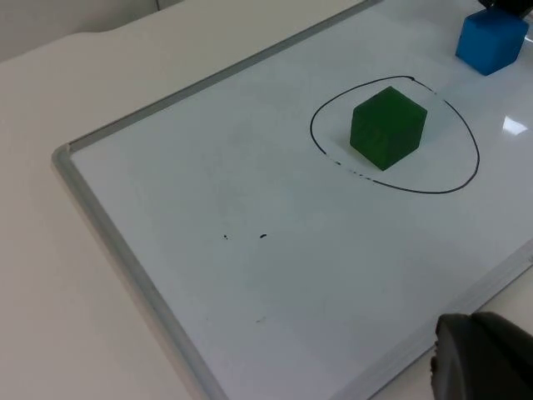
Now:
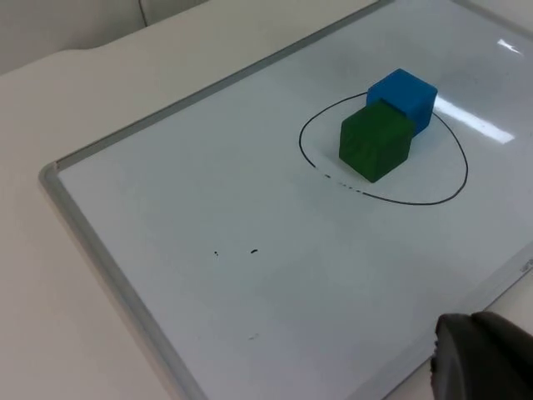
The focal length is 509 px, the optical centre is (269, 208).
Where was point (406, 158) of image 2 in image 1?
[417, 147]
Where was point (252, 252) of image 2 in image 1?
[261, 236]
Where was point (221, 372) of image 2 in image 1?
[228, 353]
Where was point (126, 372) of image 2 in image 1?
[135, 350]
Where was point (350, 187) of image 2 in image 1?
[360, 174]
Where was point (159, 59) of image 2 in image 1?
[172, 43]
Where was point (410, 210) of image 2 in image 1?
[420, 198]
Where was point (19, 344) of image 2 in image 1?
[31, 321]
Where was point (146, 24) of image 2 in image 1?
[158, 8]
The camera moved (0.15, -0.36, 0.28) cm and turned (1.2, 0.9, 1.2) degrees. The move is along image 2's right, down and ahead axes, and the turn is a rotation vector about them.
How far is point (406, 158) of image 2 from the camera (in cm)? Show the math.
In image 1: (417, 147)
Lens distortion: small
Corrected for the turn = (417, 147) rotated by (-1.2, -0.9, -1.2) degrees = (407, 155)
Disparity in y = 155 − 158 = -3 px, too small to triangulate
Depth by eye ≈ 52.1 cm
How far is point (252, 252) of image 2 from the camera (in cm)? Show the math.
In image 1: (261, 236)
Lens distortion: small
Corrected for the turn = (261, 236) rotated by (-1.2, -0.9, -1.2) degrees = (254, 247)
Disparity in y = 247 − 252 = -5 px, too small to triangulate
Depth by eye ≈ 46.3 cm
